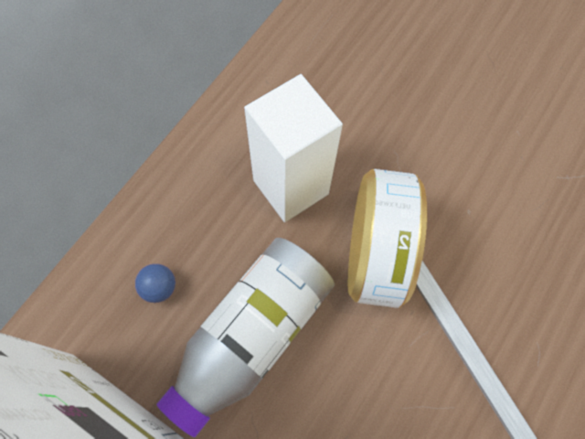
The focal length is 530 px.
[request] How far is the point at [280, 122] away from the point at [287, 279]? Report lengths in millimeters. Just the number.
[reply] 94
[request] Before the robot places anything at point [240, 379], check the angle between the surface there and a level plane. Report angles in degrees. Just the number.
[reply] 43
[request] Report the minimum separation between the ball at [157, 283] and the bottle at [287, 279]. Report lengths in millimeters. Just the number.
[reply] 34
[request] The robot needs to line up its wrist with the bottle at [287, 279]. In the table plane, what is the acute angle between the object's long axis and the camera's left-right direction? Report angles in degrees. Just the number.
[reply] 52
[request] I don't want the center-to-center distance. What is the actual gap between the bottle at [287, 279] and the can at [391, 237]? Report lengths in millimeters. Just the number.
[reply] 10
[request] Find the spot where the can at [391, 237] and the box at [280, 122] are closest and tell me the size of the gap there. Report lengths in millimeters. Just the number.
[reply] 20
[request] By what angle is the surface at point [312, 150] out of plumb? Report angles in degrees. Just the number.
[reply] 0
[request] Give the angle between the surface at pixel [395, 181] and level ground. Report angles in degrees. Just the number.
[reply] 34
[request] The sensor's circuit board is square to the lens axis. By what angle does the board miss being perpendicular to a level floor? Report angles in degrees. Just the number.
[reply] 70
